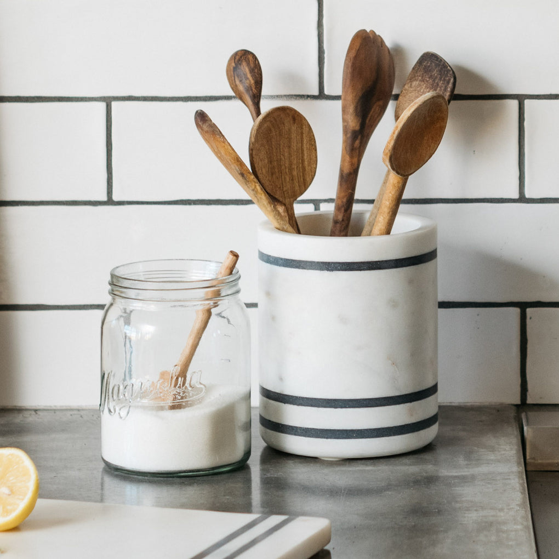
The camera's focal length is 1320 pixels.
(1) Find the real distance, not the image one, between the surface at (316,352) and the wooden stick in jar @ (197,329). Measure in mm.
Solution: About 81 mm
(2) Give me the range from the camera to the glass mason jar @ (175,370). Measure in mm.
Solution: About 884 mm
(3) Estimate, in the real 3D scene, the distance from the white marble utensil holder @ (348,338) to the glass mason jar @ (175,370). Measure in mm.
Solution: About 118 mm
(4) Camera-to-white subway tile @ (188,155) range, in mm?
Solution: About 1004 mm
